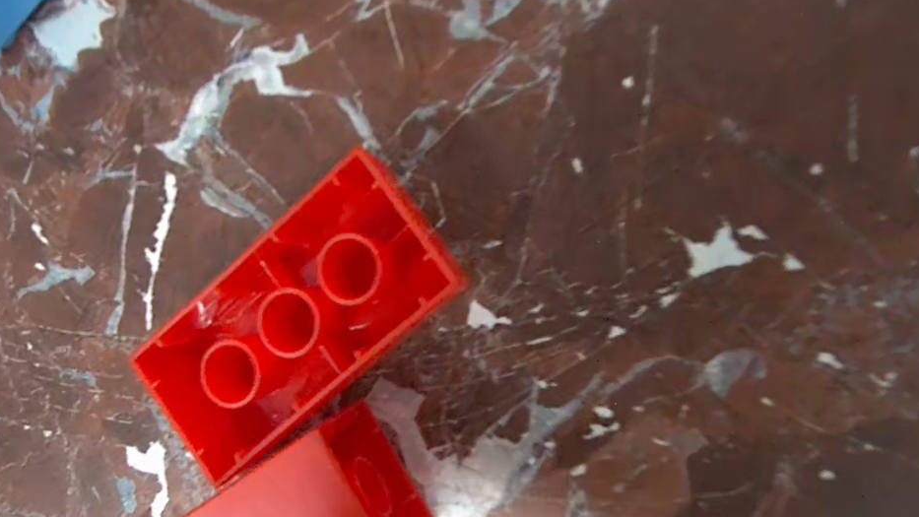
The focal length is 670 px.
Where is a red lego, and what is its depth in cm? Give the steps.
Position in the image: (350, 269)
Edge pixels: (242, 256), (349, 382)
Span in pixels = √((349 - 242)² + (382 - 256)²) = 165 px
Real span ≈ 3.2 cm
Depth = focal length × real span / span in pixels = 670 × 3.2 / 165 = 13.0 cm
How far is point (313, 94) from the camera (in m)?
0.152
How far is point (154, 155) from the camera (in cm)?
16.0
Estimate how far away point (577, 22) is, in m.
0.140
